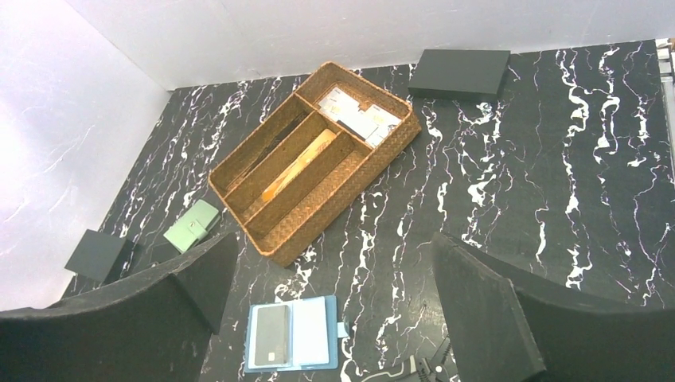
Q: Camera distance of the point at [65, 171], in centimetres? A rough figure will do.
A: about 83 centimetres
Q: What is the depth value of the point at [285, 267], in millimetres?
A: about 600 millimetres
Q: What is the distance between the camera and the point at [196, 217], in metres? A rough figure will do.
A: about 0.71 metres
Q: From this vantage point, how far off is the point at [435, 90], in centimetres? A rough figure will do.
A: about 63 centimetres
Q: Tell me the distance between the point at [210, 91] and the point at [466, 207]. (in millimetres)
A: about 752 millimetres
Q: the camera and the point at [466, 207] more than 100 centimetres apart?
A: no
